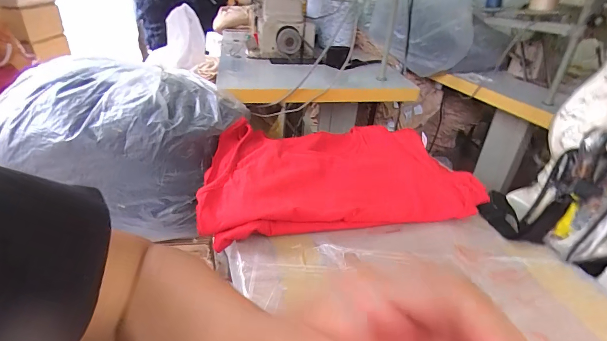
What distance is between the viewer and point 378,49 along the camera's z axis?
3.636 ft

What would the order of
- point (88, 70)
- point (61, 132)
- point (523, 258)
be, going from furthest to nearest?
point (88, 70) > point (61, 132) > point (523, 258)

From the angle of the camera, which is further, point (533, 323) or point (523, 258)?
point (523, 258)

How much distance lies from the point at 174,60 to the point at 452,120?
1.118 metres

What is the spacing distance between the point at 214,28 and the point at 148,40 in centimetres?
90.6

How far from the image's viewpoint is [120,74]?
0.701 meters

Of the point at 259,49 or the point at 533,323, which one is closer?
the point at 533,323

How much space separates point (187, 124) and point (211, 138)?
5.3 centimetres

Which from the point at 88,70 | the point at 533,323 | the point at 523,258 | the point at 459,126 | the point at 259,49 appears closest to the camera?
the point at 533,323

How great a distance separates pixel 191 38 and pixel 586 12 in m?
0.931

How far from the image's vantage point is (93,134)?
59.7 centimetres

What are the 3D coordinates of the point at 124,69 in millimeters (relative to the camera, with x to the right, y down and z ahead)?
(-400, -227, 730)

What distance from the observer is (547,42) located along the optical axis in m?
0.948

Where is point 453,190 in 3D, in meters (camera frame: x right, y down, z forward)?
(0.276, 0.037, 0.599)

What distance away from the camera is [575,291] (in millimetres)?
448

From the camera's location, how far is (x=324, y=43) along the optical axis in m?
1.133

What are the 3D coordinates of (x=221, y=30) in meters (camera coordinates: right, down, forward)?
(-0.341, -0.587, 1.365)

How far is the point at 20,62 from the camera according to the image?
1.362 metres

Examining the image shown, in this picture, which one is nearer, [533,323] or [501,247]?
[533,323]

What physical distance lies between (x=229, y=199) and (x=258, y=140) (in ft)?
0.768

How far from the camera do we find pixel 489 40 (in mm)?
994

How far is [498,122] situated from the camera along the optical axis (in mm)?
992

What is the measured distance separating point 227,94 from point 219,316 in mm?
641
